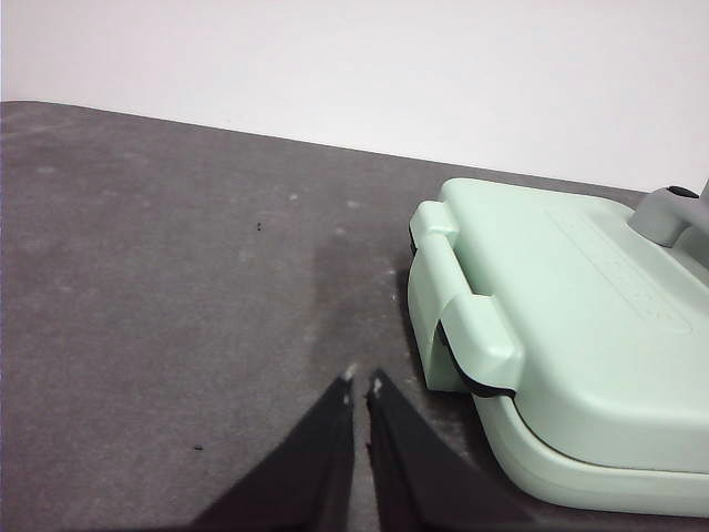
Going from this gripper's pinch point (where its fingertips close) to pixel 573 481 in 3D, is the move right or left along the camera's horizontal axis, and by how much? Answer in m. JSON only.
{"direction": "right", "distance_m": 0.090}

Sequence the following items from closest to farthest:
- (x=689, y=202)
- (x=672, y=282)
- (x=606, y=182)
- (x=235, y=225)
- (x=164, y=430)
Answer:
1. (x=164, y=430)
2. (x=672, y=282)
3. (x=689, y=202)
4. (x=235, y=225)
5. (x=606, y=182)

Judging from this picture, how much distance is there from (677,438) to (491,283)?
110 mm

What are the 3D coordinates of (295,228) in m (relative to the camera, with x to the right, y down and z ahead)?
(-0.064, -0.035, 0.471)

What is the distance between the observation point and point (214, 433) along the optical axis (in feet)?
0.844

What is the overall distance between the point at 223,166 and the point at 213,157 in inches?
1.06

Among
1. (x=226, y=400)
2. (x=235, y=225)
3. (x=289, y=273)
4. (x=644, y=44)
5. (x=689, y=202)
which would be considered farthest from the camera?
(x=644, y=44)

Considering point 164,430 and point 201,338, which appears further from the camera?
point 201,338

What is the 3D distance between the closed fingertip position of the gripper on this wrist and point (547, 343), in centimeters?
13.4

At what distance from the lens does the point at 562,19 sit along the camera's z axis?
654 millimetres

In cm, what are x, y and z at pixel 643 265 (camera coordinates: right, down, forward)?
(17.5, -0.1, 31.6)

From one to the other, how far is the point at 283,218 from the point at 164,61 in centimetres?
31.1

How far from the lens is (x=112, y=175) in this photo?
1.623 feet

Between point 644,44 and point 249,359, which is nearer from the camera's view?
point 249,359

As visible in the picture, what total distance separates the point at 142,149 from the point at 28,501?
1.461 feet

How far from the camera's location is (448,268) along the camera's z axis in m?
0.303

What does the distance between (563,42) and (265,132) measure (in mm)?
415

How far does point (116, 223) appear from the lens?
0.419 metres

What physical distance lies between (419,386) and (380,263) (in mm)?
150

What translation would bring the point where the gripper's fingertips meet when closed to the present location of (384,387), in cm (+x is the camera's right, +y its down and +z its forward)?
(0.4, -0.5, -2.0)

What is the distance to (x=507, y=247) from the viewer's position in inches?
12.02

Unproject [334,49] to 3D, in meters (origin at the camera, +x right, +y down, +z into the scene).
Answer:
(-0.037, -0.278, 0.647)

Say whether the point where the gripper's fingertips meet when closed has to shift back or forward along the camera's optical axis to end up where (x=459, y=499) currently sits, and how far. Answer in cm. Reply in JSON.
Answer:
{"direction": "back", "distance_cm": 5.3}

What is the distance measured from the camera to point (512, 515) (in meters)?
0.067

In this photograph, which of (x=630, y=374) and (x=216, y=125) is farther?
(x=216, y=125)

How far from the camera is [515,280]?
0.272 metres

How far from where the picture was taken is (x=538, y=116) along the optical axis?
2.353 ft
